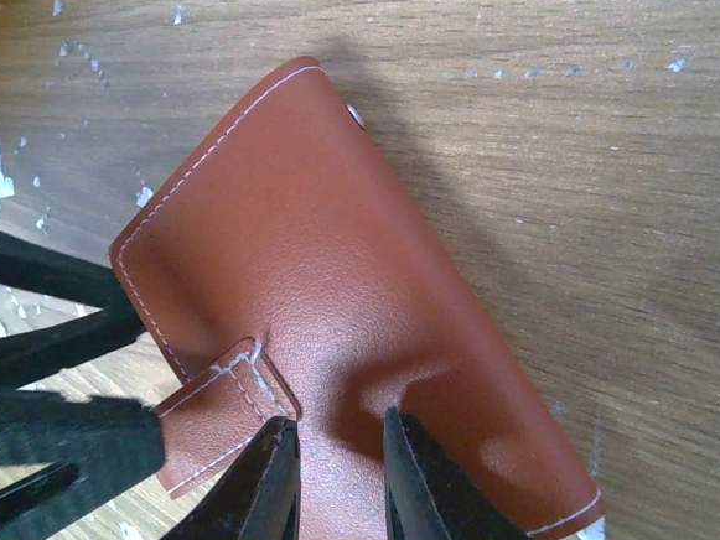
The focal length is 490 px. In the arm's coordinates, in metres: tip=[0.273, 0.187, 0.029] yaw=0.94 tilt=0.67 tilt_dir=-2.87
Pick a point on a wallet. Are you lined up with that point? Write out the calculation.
Wallet: pixel (286, 276)
Spot straight below the gripper: (354, 434)
Error right in the picture ≈ -0.015 m
Error up in the picture ≈ 0.032 m
Picture right, in the arm's axes = (cos(yaw), sin(yaw)) = (cos(0.94), sin(0.94)) = (0.590, 0.808)
Picture up, in the arm's axes = (-sin(yaw), cos(yaw)) = (-0.808, 0.590)
Move = error right × picture right + error up × picture up = -0.015 × (0.590, 0.808) + 0.032 × (-0.808, 0.590) = (-0.035, 0.007) m
Target = tip + move = (0.273, 0.187) + (-0.035, 0.007) = (0.238, 0.194) m
Length of the move = √((-0.035)² + 0.007²) = 0.036 m
Lined up (within 0.02 m)? 0.036 ≥ 0.02, so no
